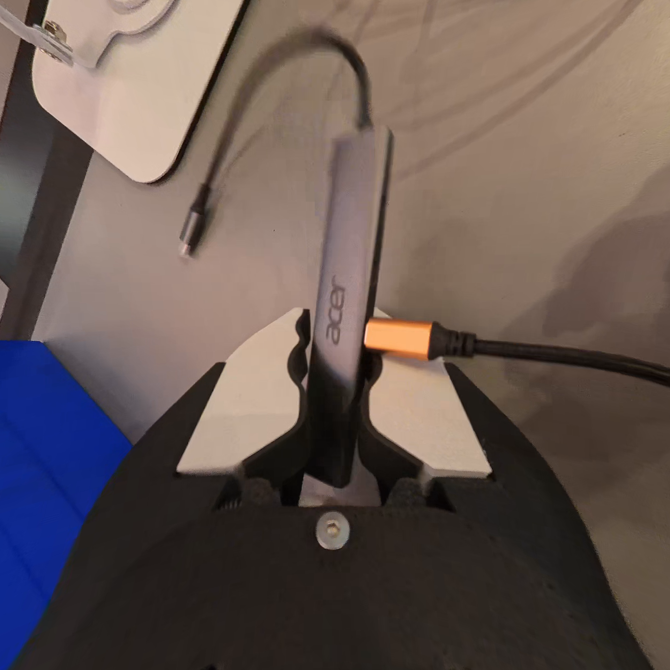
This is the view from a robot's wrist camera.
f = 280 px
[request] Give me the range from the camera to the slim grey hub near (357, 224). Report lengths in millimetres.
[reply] roughly 97 millimetres
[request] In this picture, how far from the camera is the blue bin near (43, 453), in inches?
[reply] roughly 6.5 inches
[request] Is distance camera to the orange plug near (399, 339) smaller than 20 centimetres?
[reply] yes
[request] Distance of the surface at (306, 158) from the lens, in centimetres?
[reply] roughly 15.1 centimetres
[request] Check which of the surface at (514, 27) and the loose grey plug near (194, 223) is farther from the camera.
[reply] the loose grey plug near (194, 223)
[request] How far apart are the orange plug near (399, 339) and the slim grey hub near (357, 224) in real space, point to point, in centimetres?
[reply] roughly 4.2 centimetres
